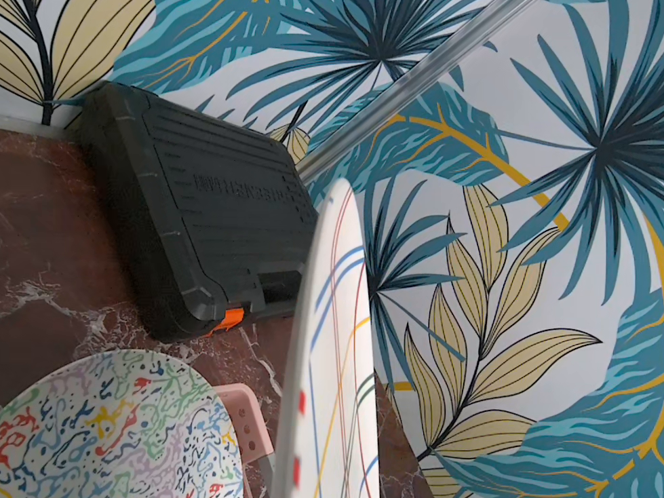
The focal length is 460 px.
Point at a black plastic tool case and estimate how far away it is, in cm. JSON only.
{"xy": [204, 195], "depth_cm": 53.2}
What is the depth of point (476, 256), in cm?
78.4
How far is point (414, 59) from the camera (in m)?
0.785
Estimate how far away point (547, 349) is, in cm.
73.0
